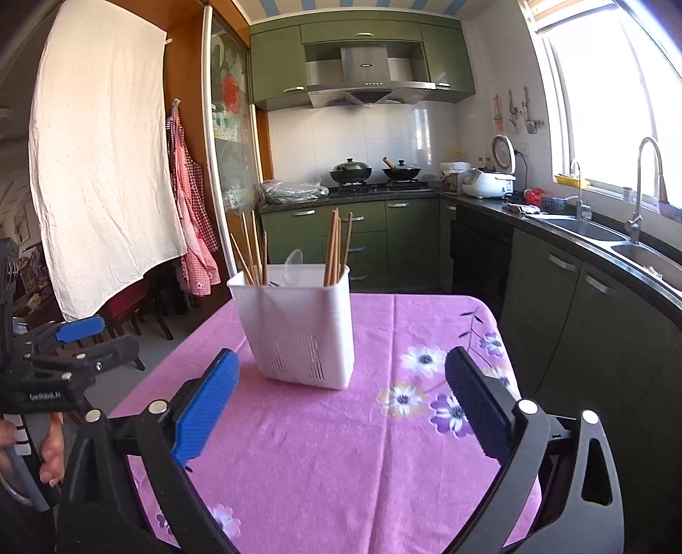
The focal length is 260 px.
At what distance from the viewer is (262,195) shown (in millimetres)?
1893

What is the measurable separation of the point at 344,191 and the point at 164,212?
1.257m

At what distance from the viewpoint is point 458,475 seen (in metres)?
0.191

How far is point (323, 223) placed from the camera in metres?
1.796

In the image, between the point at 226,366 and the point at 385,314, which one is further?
the point at 385,314

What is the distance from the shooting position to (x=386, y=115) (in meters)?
1.942

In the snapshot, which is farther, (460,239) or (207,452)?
(460,239)

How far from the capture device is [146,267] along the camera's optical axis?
1023 millimetres

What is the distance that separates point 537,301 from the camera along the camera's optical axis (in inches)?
30.32

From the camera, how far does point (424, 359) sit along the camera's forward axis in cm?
36.6

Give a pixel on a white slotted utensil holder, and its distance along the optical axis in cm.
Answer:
[298,324], 29.3 cm

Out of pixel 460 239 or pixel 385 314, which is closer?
pixel 385 314

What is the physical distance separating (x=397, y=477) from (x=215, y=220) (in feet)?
4.314

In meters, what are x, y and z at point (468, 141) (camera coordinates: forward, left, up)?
(1.844, -1.129, 1.211)

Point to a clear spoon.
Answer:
(293,260)

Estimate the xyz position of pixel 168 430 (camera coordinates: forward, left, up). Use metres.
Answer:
(0.063, 0.056, -0.049)

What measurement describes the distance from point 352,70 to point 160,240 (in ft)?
5.880

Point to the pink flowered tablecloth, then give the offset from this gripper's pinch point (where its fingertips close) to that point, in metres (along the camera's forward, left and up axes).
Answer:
(362, 460), offset (0.103, -0.024, -0.154)

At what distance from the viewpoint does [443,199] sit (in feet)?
5.306

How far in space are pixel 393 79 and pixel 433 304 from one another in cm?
224.9

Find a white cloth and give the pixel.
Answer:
[102,179]
